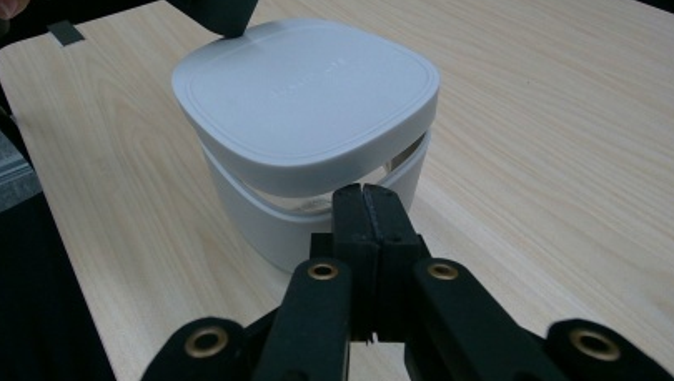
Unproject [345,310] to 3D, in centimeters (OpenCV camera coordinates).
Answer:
(0.1, 2.0, 6.1)

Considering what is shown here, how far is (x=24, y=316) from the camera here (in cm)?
26.9

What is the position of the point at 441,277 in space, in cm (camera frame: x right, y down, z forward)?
(2.0, 1.7, 7.1)

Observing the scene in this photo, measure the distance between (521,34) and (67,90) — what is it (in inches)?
16.72

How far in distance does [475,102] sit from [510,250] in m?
0.14

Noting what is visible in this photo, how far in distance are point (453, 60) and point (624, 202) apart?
179 millimetres

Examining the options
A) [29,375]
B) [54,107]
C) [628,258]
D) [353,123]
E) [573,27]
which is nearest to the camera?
[353,123]

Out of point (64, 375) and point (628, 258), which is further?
point (64, 375)

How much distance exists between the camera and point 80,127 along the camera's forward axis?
27.1 cm

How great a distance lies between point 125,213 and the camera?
0.23 metres

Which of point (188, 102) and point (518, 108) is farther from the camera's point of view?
point (518, 108)

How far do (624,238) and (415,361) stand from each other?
21.8 cm

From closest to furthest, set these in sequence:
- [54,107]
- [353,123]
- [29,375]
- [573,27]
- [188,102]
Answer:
[353,123] → [188,102] → [29,375] → [54,107] → [573,27]

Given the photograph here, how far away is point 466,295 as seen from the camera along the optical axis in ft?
0.21

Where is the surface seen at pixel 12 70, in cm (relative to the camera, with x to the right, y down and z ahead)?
(-28.7, -10.6, 31.3)

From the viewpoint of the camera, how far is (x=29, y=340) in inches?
10.24

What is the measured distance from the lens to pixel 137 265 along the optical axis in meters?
0.20

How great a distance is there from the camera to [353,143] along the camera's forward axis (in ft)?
0.29

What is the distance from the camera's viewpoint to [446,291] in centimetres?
6.6

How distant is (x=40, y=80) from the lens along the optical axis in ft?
1.00

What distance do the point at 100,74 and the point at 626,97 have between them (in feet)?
1.49

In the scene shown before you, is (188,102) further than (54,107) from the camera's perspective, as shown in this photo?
No

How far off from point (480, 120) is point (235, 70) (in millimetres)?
214
